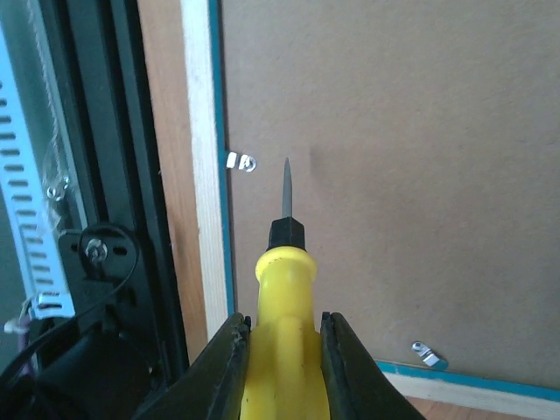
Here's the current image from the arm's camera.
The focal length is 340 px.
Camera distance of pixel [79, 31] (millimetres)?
It's 199 mm away.
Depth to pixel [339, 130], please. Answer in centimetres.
The depth is 18.1 cm.
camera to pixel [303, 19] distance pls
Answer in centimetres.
I'd estimate 17.0 cm.
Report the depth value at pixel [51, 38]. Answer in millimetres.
It's about 203 mm away.
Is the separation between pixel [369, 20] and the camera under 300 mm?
Yes.
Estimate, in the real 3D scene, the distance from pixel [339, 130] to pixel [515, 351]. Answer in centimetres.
Estimated: 15.9 cm.
